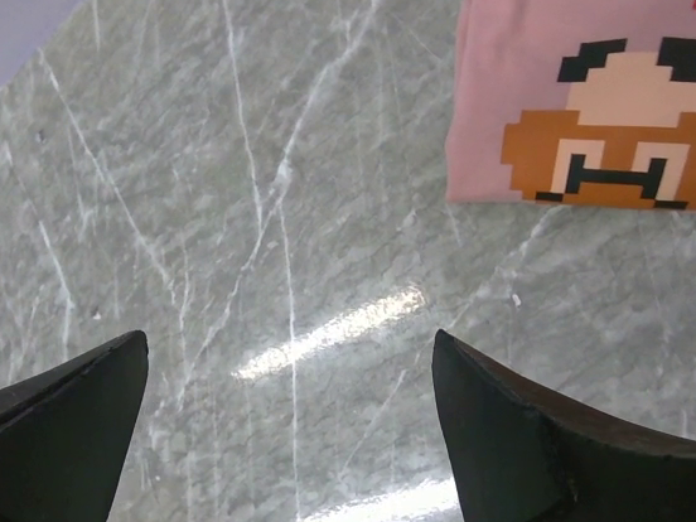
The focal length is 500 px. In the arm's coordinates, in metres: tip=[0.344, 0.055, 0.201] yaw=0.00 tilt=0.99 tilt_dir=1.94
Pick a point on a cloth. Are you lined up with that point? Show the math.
Cloth: pixel (576, 77)
Where the gripper would land if lowered straight down: (445, 318)
Error right in the picture ≈ 0.077 m
Error up in the picture ≈ 0.124 m
Picture right, in the arm's axes = (cos(yaw), sin(yaw)) = (cos(0.00), sin(0.00)) = (1.000, 0.000)
Picture up, in the arm's axes = (-sin(yaw), cos(yaw)) = (0.000, 1.000)
Move = error right * picture right + error up * picture up = 0.077 * (1.000, 0.000) + 0.124 * (0.000, 1.000) = (0.077, 0.124) m
Goal = tip + move = (0.344, 0.055) + (0.077, 0.124) = (0.421, 0.179) m
Length of the move = sqrt(0.077^2 + 0.124^2) = 0.146 m
Lined up (within 0.02 m)? 0.146 >= 0.02, so no
